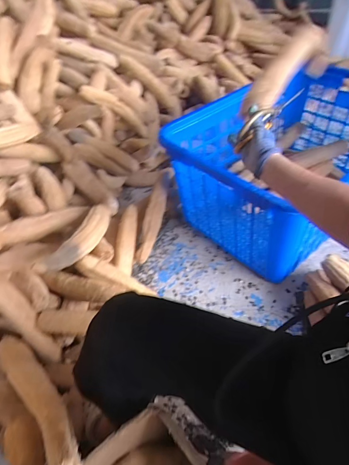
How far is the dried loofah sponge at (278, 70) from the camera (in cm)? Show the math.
Opposite edges: (322, 29), (241, 114)
Physical span ≈ 30.2 cm
Span in pixels = √((322 − 241)² + (114 − 29)²) = 117 px
Focal length ≈ 300 px
Depth = focal length × physical span / span in pixels = 300 × 30.2 / 117 = 77.4 cm
